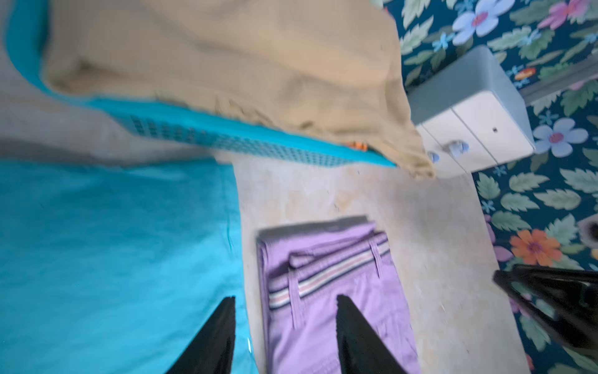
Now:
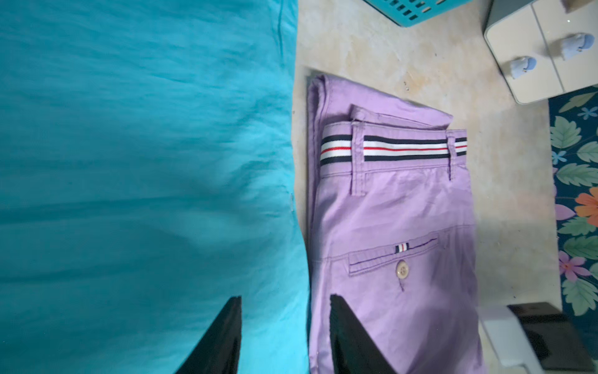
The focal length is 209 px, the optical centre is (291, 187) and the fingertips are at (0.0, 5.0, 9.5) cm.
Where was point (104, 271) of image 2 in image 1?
out of view
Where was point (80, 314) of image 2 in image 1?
out of view
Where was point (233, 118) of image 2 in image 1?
[201, 306]
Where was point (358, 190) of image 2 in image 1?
[299, 322]
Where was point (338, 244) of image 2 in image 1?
[288, 371]
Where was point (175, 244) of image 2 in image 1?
out of view
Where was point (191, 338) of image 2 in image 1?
out of view
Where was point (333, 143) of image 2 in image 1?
[276, 294]
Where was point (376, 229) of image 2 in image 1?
[318, 346]
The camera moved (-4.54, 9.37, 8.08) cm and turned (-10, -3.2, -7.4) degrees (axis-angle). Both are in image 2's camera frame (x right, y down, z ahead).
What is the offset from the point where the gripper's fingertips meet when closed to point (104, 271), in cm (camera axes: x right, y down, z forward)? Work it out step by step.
Same point in image 1: out of view, so can't triangulate
Depth by eye ≈ 9.6 cm
Right of the camera ≈ -8.6 cm
Down from the camera ≈ 3.6 cm
Offset = (right, down, depth) - fingertips = (-8.6, 3.6, 9.6) - (0.0, 5.0, 9.5) = (-8.6, -1.4, 0.1) cm
If I closed now, would that point be between the fingertips? no
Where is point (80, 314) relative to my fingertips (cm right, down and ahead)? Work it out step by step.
Same point in image 1: out of view, so can't triangulate
Depth by eye ≈ 9.1 cm
Right of the camera ≈ -9.2 cm
Down from the camera ≈ 5.2 cm
Offset = (right, down, depth) - fingertips = (-9.2, 5.2, 9.1) - (0.0, 5.0, 9.5) = (-9.2, 0.2, -0.4) cm
If I closed now, would that point be between the fingertips? no
